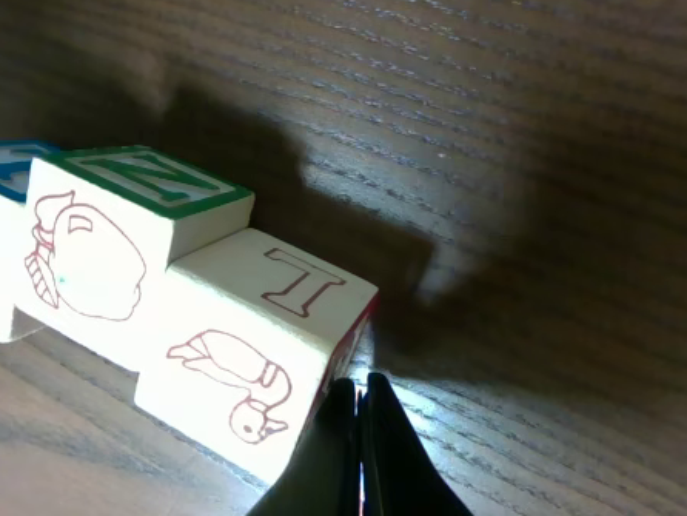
If the fingers spread to 4cm, is the whitish block near (265, 308) narrow enough for them? (yes/no)

Yes

Looking through the camera, how would the whitish block near (265, 308) have to move, left/right, up/down and forward/back, to end up at the brown drawing near (217, 353)? In centimeters, please.

Left by 0.8cm, down by 0.7cm, forward by 0.1cm

